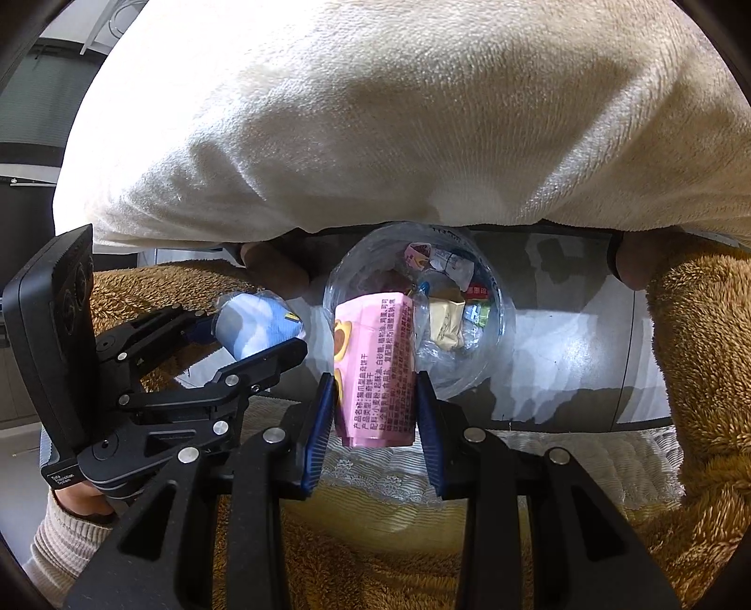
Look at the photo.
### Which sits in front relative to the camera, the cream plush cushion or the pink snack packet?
The cream plush cushion is closest.

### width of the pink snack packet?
I'd say 3.2 centimetres.

